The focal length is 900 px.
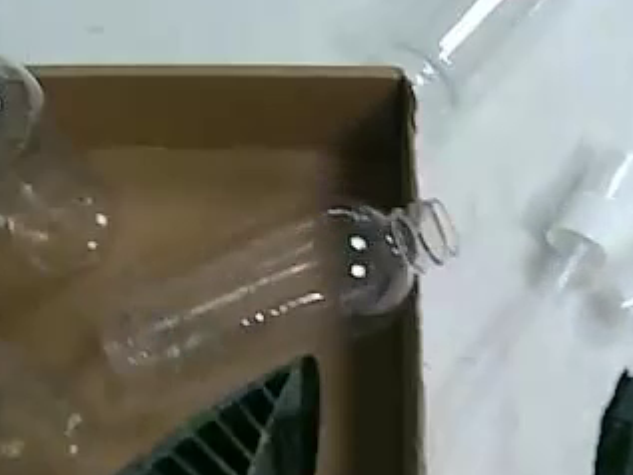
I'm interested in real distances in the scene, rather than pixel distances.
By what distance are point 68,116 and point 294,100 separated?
0.083 m

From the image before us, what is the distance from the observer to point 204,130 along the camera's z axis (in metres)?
0.336

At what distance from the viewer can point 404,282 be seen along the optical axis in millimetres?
309

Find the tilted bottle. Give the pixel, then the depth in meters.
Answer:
(250,298), 0.324 meters

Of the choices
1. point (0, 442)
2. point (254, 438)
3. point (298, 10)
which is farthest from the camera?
point (298, 10)

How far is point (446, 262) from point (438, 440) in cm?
6.5

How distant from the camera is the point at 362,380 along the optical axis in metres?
0.313

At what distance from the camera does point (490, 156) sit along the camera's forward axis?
1.119ft

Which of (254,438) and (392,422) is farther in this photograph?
(392,422)

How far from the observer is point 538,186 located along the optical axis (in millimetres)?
335

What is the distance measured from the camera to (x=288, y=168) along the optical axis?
34.2 centimetres

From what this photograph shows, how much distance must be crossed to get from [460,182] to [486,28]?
6.9 cm

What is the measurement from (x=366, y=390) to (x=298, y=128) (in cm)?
9.8

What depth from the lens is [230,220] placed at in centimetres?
33.6

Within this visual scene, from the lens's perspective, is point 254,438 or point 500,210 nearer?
point 254,438

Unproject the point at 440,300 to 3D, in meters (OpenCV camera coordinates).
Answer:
(0.045, 0.023, 0.321)

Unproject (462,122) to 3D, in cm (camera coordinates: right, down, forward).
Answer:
(5.6, -4.4, 34.7)

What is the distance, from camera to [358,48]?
0.363 metres
